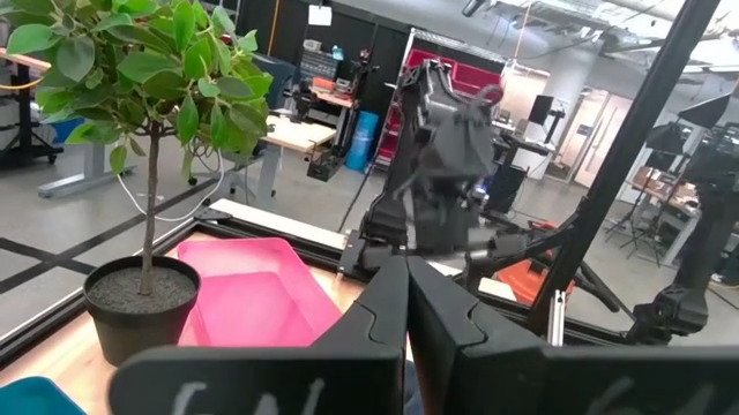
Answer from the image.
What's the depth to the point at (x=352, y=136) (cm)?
469 centimetres.
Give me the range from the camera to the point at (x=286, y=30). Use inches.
181 inches.
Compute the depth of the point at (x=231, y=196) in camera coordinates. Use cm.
296 centimetres.
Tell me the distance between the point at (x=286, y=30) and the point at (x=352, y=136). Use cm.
153 centimetres.
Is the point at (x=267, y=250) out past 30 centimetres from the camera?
Yep.
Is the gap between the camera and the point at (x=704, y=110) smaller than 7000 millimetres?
Yep.
